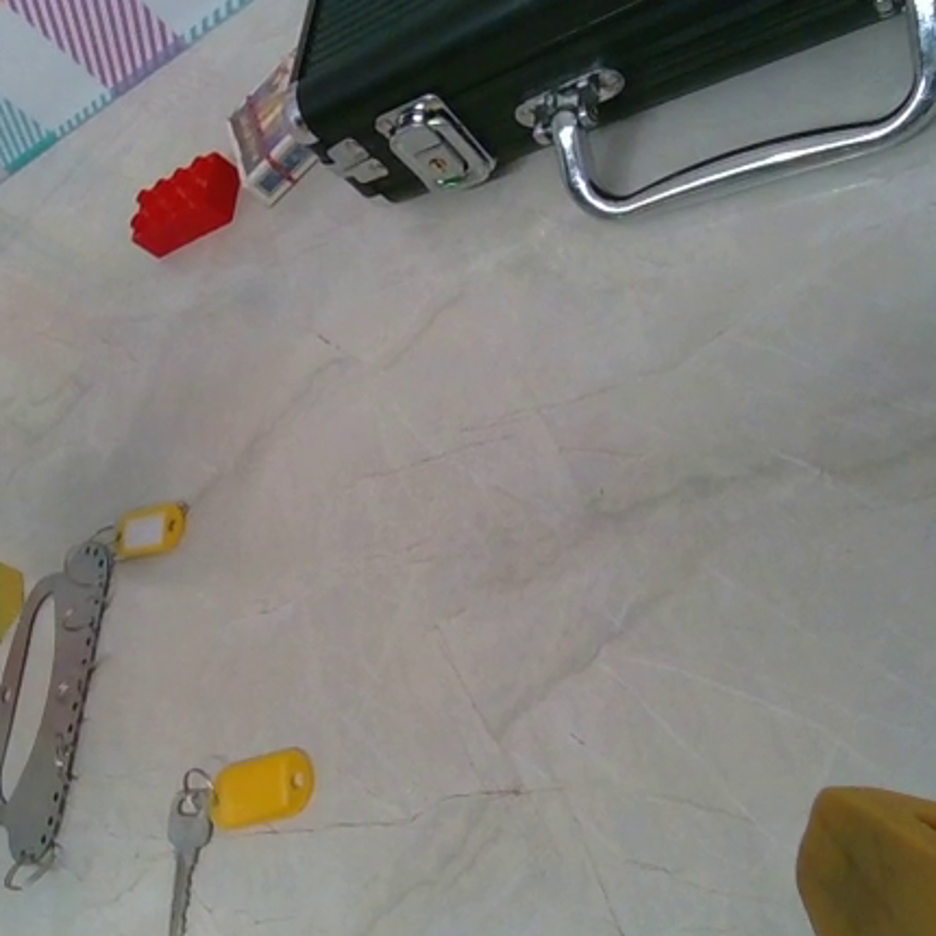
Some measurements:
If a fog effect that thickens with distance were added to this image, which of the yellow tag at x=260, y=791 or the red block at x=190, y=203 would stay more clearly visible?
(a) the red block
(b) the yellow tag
b

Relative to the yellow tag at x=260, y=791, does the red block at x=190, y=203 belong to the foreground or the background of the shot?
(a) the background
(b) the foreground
a

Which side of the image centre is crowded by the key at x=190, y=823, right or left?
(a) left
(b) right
a

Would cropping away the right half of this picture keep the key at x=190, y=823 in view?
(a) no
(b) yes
b

